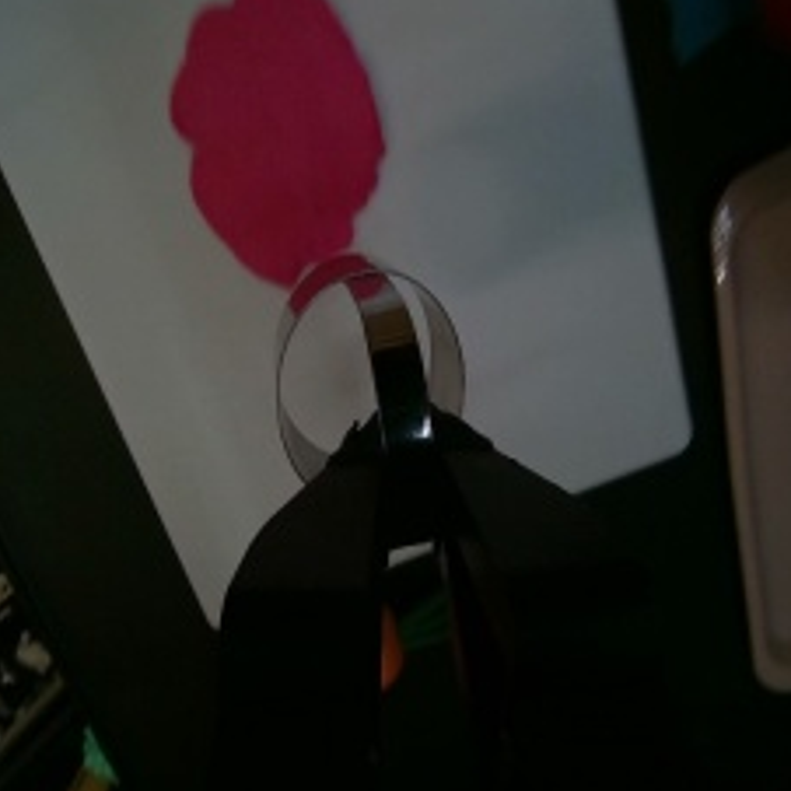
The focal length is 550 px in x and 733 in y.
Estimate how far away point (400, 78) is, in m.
0.234
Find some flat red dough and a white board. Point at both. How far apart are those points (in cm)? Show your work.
Flat red dough: pixel (281, 106), depth ~ 23.9 cm
White board: pixel (519, 176), depth ~ 24.0 cm
Difference across the image ~ 10.7 cm
Depth difference = 24.0 - 23.9 = 0.1 cm
Total distance = sqrt(difference across the image**2 + depth difference**2) = sqrt(10.7**2 + 0.1**2) = 10.7 cm
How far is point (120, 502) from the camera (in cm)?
29.7
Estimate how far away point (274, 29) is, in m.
0.232
